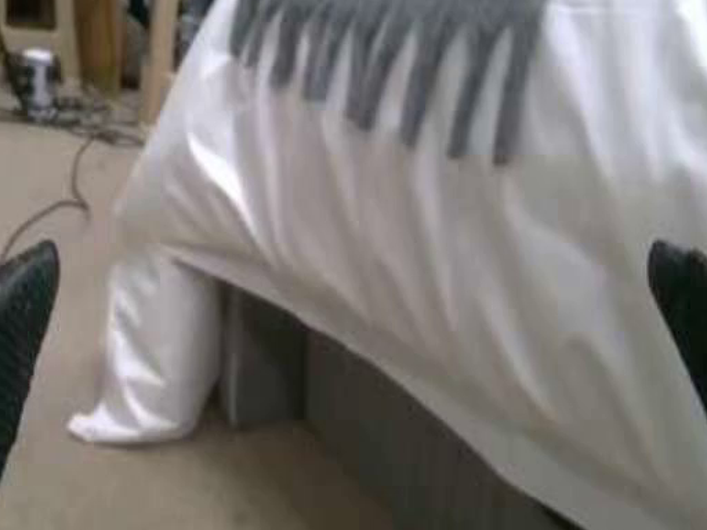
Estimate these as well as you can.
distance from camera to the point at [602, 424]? 459 mm
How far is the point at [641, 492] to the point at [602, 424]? 39 mm
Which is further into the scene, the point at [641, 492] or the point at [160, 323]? the point at [160, 323]
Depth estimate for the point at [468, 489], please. 769 mm
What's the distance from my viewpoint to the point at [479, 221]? 529 mm
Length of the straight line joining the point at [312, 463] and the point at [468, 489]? 254 mm
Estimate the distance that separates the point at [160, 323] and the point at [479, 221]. 509 mm
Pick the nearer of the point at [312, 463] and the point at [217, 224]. the point at [217, 224]
